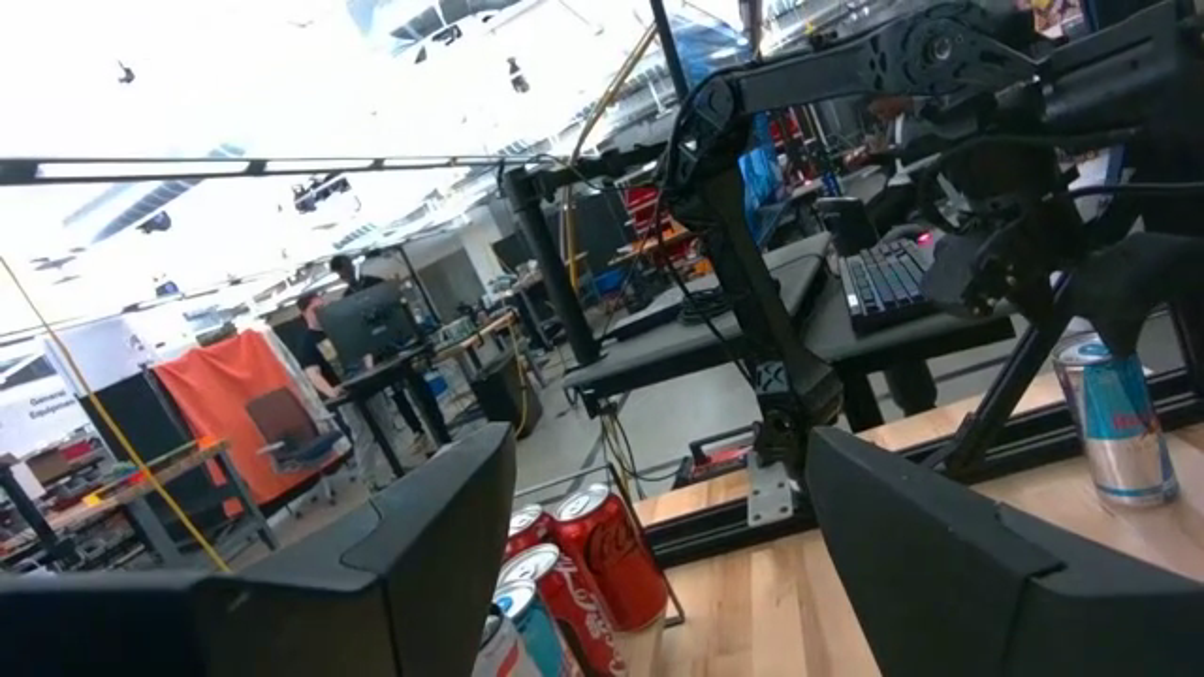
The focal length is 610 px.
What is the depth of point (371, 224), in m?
5.24
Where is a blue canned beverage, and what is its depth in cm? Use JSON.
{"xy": [516, 598], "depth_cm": 40.9}
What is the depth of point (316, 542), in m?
0.06
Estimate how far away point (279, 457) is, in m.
4.74
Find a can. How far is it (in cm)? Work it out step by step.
Position in the image: (1101, 378)
Endpoints: (1086, 333), (1145, 504)
Size in pixels = √((1145 - 1086)² + (504 - 333)²) = 181 px
True size ≈ 14.1 cm
Distance from the camera = focal length · true size / size in pixels = 610 · 14.1 / 181 = 47.5 cm
